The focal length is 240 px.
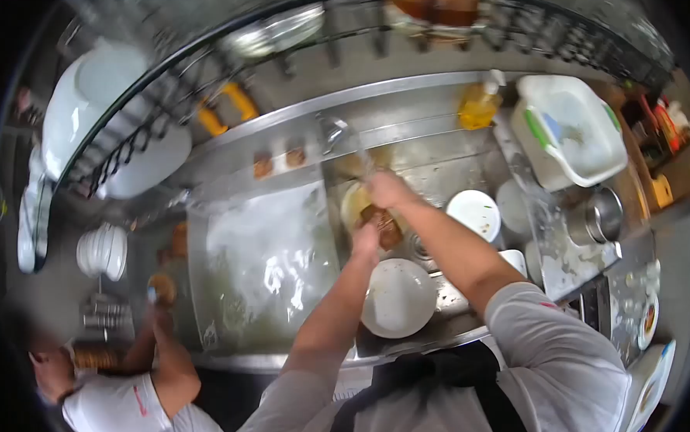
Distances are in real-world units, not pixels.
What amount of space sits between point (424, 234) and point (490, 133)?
0.467 m

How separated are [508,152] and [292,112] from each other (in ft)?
2.012

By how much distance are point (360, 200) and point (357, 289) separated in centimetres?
42.9

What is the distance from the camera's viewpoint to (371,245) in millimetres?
499

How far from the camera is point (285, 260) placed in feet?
2.471

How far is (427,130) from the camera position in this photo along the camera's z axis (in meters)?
0.660

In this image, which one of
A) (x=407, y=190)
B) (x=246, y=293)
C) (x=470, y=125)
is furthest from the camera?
(x=246, y=293)

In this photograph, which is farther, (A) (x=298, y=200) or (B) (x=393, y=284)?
(A) (x=298, y=200)

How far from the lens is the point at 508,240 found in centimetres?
67.0

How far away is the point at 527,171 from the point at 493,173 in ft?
0.601

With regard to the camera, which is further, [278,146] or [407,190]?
[278,146]

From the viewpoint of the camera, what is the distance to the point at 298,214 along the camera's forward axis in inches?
30.24

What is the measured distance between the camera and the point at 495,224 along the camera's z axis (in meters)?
0.678

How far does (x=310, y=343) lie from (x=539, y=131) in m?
0.642

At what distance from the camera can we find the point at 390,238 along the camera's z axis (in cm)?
56.9

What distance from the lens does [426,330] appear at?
56.2cm

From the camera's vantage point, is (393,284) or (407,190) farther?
(393,284)

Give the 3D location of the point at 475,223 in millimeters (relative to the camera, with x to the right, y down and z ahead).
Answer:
(427, 24, 699)

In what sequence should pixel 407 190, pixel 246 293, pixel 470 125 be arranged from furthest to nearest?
1. pixel 246 293
2. pixel 470 125
3. pixel 407 190

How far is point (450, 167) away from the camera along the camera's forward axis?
778mm

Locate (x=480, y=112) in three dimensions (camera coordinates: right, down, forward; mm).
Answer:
(354, -275, 515)

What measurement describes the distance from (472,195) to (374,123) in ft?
1.332

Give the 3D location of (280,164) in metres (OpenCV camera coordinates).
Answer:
(-0.195, -0.154, 0.690)
